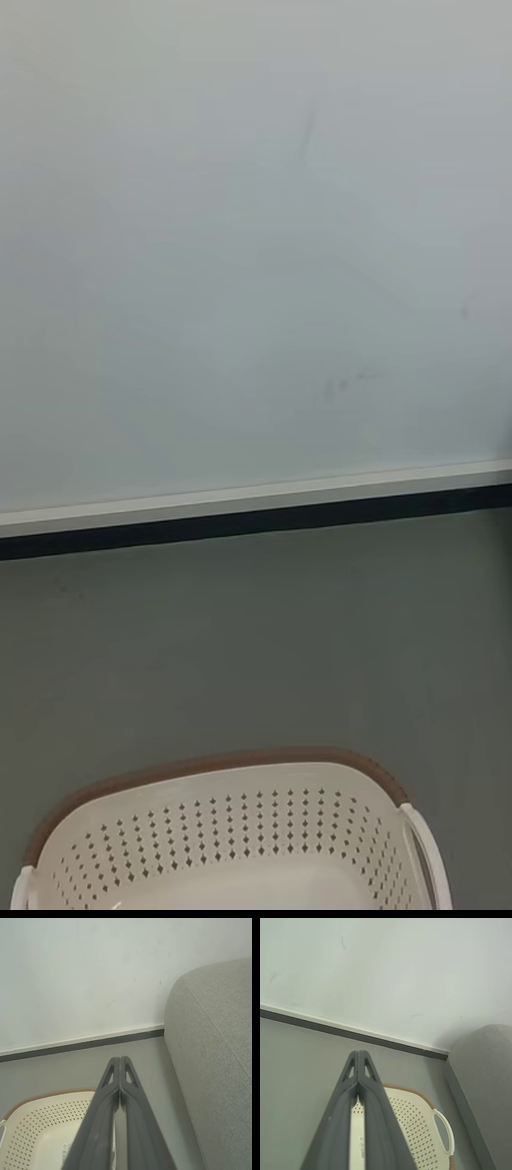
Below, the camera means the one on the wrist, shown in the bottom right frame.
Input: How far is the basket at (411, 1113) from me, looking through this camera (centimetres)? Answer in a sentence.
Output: It's roughly 50.8 cm from the lens.
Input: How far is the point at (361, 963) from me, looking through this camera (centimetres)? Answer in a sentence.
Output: It's roughly 51.9 cm from the lens.
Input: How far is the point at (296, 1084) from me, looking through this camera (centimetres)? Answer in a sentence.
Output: It's roughly 47.0 cm from the lens.
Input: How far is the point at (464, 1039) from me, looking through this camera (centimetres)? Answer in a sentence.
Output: It's roughly 70.4 cm from the lens.
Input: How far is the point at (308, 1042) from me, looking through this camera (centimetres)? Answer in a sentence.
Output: It's roughly 59.5 cm from the lens.
